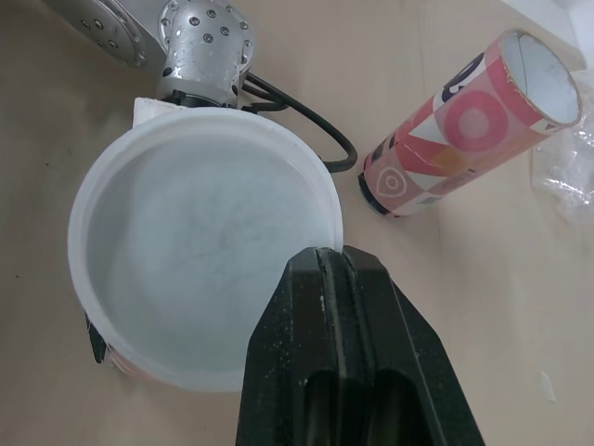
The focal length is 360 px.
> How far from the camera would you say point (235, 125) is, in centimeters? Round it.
10 centimeters
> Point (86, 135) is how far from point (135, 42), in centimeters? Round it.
7 centimeters
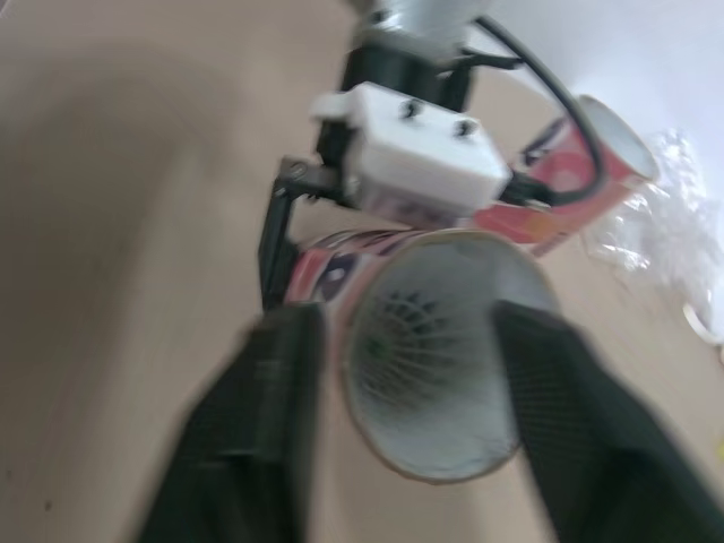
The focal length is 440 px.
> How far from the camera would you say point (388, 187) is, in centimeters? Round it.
13 centimeters
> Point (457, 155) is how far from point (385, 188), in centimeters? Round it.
2 centimeters
